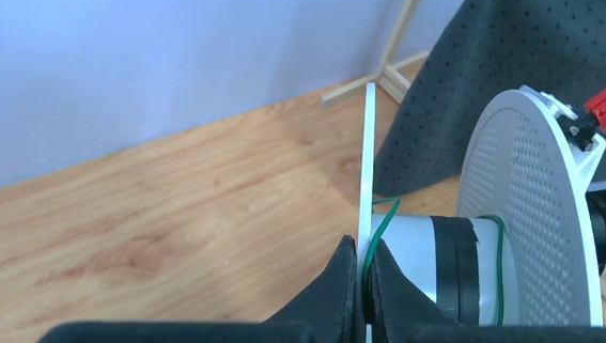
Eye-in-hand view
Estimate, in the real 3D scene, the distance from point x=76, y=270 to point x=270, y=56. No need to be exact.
35 cm
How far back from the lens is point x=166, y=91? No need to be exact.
59 cm
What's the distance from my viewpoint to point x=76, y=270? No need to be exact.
52 cm
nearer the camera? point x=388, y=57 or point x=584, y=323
Point x=584, y=323
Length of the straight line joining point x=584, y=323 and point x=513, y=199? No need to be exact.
7 cm
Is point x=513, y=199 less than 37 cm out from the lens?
Yes
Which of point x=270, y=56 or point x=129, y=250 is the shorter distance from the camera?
Point x=129, y=250
